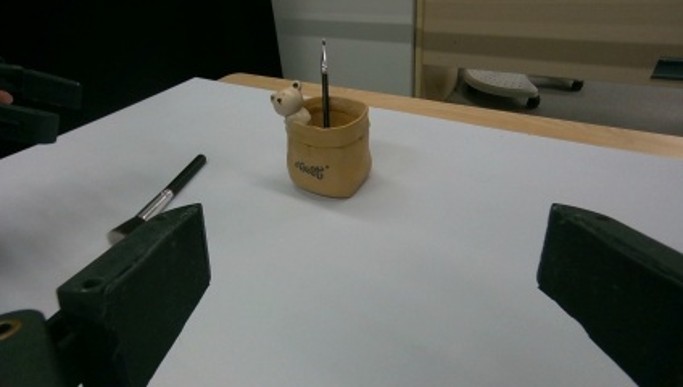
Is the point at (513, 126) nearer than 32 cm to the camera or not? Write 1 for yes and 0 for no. 0
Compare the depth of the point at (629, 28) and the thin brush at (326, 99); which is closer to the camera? The thin brush at (326, 99), it seems.
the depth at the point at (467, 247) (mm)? 276 mm or so.
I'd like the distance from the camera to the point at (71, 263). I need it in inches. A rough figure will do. Maybe 12 in.
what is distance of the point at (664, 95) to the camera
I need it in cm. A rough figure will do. The depth is 175 cm.
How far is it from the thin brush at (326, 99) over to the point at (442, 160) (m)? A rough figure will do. It comes to 0.14 m.
